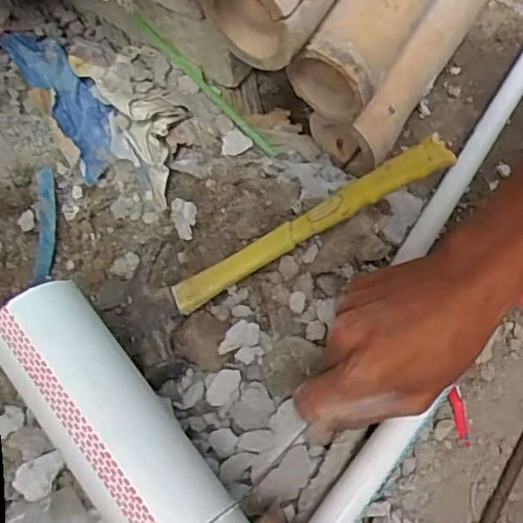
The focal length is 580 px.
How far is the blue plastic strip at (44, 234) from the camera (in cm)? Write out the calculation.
Edges: (47, 167), (42, 283)
Actual span ≈ 9.7 cm
Span in pixels = √((47 − 42)² + (283 − 167)²) = 116 px
Depth = focal length × actual span / span in pixels = 580 × 9.7 / 116 = 48.5 cm
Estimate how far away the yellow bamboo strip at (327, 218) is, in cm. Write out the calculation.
Edges: (174, 301), (447, 146)
Actual span ≈ 23.2 cm
Span in pixels = √((447 − 174)² + (301 − 146)²) = 314 px
Depth = focal length × actual span / span in pixels = 580 × 23.2 / 314 = 42.9 cm
